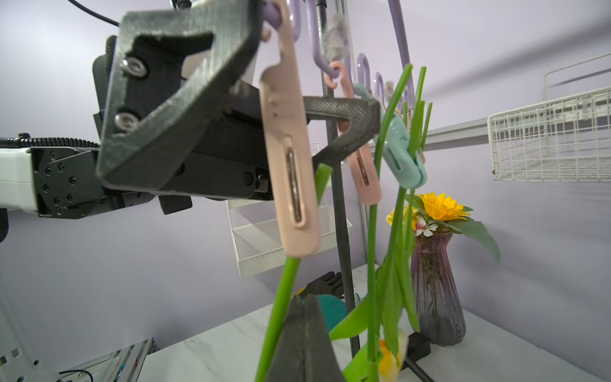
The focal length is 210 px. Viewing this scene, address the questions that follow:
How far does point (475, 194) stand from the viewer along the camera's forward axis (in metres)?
0.473

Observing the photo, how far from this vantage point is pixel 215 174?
118 mm

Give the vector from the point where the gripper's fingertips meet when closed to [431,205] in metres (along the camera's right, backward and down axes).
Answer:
(0.226, -0.279, -0.020)

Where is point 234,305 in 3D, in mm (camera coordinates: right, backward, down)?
(-202, -641, 332)

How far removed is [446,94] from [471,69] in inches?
2.34

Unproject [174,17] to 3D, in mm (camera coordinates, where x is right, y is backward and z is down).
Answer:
(-41, -69, -51)

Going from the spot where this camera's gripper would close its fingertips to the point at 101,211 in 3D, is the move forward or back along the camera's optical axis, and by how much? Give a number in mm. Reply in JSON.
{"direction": "forward", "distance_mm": 96}

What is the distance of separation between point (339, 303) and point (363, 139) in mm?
538

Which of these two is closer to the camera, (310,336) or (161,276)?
(310,336)

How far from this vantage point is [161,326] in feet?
1.903

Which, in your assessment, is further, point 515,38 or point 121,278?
point 121,278

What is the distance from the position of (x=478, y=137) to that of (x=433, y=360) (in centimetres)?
42.0

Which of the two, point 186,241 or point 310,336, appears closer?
point 310,336

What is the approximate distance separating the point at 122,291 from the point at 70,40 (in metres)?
0.576

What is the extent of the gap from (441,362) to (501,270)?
8.67 inches

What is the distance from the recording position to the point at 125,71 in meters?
0.080

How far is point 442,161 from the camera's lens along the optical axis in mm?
530

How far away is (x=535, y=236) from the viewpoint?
0.392 meters

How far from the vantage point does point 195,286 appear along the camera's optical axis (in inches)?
23.82

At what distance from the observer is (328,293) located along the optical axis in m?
0.615

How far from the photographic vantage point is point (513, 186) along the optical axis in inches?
16.21

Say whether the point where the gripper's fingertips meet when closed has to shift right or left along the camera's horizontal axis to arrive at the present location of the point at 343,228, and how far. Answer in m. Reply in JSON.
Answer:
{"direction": "right", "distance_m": 0.065}

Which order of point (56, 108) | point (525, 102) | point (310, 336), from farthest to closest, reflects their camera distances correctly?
point (56, 108) → point (525, 102) → point (310, 336)

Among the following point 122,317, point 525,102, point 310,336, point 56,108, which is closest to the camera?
point 310,336

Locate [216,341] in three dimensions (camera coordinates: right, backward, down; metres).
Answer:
(-0.212, -0.531, 0.358)

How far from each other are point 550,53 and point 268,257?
0.619m

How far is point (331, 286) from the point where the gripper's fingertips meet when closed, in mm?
601
